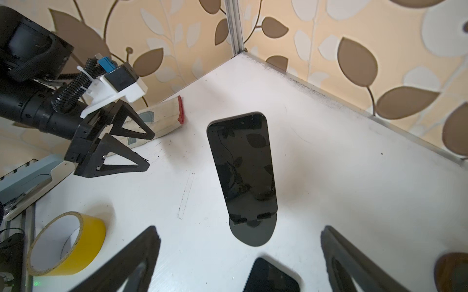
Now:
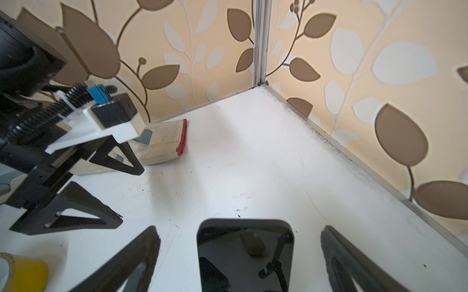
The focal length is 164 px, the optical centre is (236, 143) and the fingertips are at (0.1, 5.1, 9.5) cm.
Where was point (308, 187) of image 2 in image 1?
[291, 123]
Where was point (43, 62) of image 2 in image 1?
[60, 48]
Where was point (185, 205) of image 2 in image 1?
[195, 158]
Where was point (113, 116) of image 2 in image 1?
[123, 79]
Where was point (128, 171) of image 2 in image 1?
[142, 136]
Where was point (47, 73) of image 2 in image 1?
[63, 57]
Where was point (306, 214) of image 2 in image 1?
[292, 142]
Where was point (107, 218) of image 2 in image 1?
[138, 161]
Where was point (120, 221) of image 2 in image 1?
[147, 164]
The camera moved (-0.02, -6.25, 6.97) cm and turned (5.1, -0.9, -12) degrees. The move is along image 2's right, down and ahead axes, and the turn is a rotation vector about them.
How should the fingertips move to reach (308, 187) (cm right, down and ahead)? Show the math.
Same point in image 1: (291, 123)
Lens distortion: small, but non-square pixels can throw off triangulation
Estimated depth ≈ 32.2 cm
Right of the camera ≈ 14.1 cm
Down from the camera ≈ 8.1 cm
Offset = (right, down, depth) - fingertips = (14.1, 8.1, 32.2) - (0.1, 5.1, 9.5) = (14.0, 3.0, 22.7) cm
Between the fingers? no
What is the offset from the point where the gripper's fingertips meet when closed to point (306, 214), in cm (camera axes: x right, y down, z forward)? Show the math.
Same point in image 1: (292, 142)
Lens distortion: small, but non-square pixels can throw off triangulation
Estimated depth ≈ 29.0 cm
Right of the camera ≈ 12.4 cm
Down from the camera ≈ 11.7 cm
Offset = (right, down, depth) - fingertips = (12.4, 11.7, 29.0) - (0.1, 5.1, 9.5) = (12.3, 6.6, 19.5) cm
Between the fingers? no
